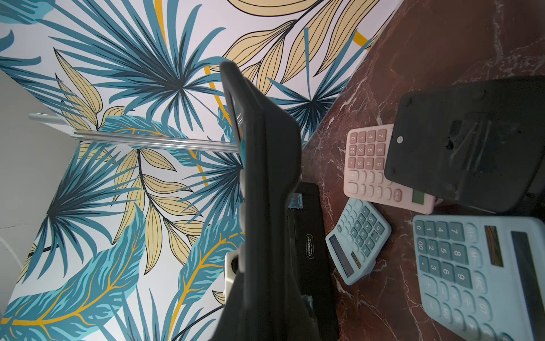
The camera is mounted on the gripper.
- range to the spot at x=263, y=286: 61 millimeters.
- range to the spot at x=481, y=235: 189 millimeters.
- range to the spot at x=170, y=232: 719 millimeters.
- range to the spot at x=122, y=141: 804 millimeters.
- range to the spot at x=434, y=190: 218 millimeters.
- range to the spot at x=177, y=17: 406 millimeters.
